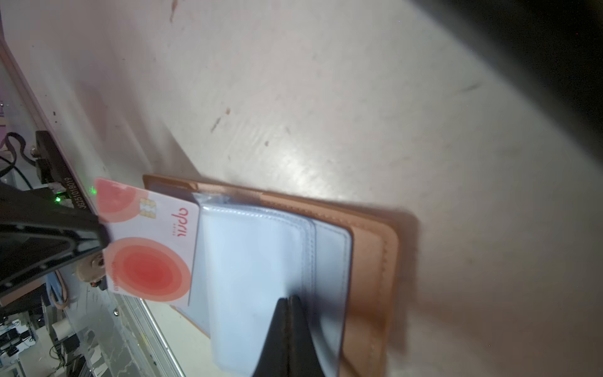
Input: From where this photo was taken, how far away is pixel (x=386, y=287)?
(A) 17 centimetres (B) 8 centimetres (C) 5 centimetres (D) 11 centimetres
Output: (B) 8 centimetres
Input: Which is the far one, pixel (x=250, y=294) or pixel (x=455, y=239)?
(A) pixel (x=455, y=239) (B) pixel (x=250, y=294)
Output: (B) pixel (x=250, y=294)
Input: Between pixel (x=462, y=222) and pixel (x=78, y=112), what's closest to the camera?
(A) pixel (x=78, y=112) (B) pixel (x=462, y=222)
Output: (B) pixel (x=462, y=222)
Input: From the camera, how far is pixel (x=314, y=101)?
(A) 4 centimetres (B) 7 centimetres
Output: (B) 7 centimetres
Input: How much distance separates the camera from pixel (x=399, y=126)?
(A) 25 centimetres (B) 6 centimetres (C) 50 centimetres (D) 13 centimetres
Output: (B) 6 centimetres
